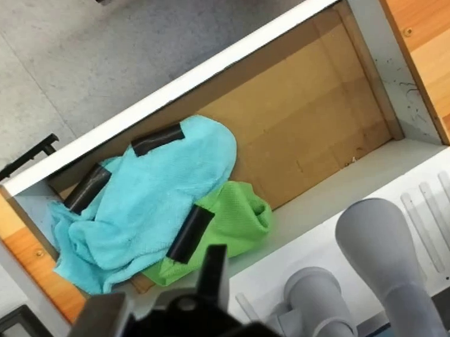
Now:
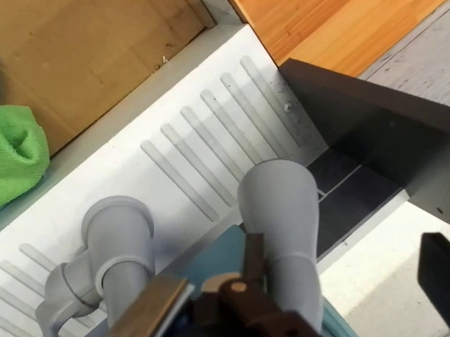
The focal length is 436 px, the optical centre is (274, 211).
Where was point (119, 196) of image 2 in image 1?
[319, 268]
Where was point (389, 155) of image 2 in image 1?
out of view
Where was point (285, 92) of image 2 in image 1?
out of view
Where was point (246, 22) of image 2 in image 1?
[448, 145]
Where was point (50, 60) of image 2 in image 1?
[271, 150]
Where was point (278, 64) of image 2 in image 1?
out of view
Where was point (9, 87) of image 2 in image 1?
[237, 167]
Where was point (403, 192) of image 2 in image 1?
out of view
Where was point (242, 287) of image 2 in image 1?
on the gripper
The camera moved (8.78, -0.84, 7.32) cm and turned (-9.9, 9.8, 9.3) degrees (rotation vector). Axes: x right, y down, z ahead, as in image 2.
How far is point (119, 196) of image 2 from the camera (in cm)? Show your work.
Match in image 1: (319, 268)
Lens distortion: small
With the camera's turn undone = (319, 268) rotated by (9.9, -9.8, -9.3) degrees = (247, 191)
Parallax in x = 247 - 119 = 128 px
Pixels from centre = 247 - 274 = -27 px
Depth = (focal length · move right - pixels from centre · move ahead) / parallax = (436 · 8.78 - (-27) · 7.32) / 128 = (3828.08 - (-197.64)) / 128 = 4025.72 / 128 = 31.5 cm
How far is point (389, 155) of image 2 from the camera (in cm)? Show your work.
Match in image 1: out of view, so can't triangulate
Estimated depth ≈ 24.4 cm
